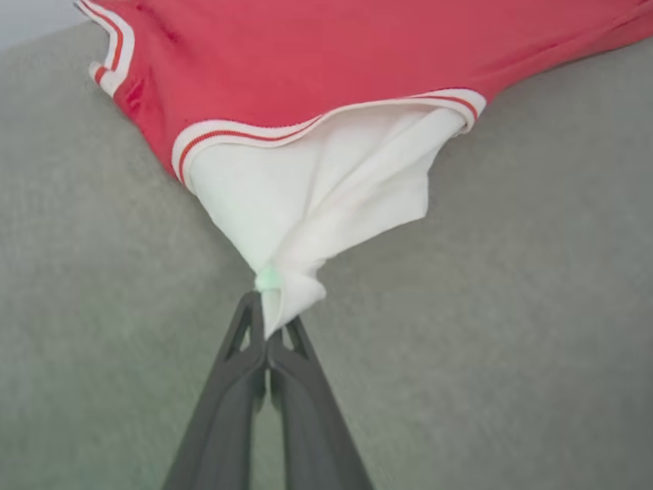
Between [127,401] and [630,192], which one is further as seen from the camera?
[630,192]

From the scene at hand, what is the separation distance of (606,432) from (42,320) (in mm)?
266

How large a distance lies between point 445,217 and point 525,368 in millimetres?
80

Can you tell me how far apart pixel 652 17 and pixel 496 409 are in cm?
30.8

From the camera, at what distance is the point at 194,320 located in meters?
0.174

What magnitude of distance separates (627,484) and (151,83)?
12.24 inches

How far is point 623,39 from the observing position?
0.278m

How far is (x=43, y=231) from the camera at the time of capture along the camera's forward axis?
18.9 cm

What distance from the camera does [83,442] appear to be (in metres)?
0.148

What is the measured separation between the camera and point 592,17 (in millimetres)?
273

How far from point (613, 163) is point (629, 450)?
0.151 metres

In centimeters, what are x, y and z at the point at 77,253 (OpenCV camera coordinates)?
(-13.4, 0.5, 18.4)

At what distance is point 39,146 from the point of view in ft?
0.704

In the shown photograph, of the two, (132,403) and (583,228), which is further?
(583,228)

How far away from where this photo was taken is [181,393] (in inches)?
6.31

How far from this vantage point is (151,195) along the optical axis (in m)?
0.203

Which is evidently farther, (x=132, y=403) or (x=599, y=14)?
(x=599, y=14)

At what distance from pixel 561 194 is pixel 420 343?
0.120 meters

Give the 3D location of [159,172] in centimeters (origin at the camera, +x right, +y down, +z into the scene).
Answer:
(-9.9, -4.3, 21.0)

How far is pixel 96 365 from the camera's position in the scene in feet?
0.529

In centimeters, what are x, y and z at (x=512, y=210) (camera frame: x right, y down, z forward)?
(9.8, -1.9, 21.5)
